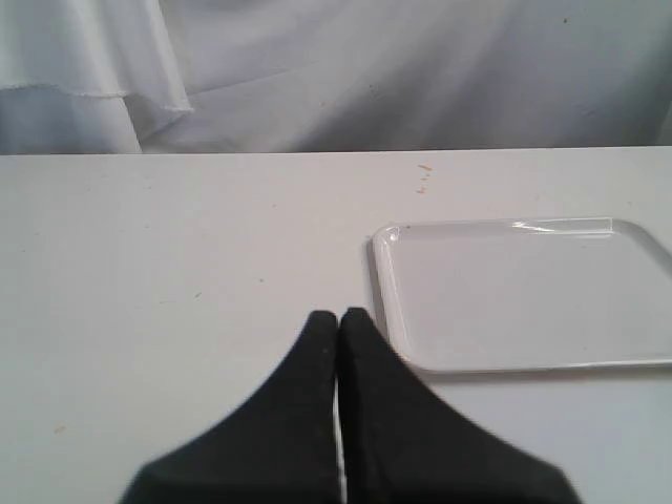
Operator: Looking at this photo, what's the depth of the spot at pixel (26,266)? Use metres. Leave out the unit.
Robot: 0.488
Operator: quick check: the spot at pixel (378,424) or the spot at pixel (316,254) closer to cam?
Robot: spot at pixel (378,424)
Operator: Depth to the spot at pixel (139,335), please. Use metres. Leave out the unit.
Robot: 0.403
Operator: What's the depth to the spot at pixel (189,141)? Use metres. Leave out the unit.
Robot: 0.851
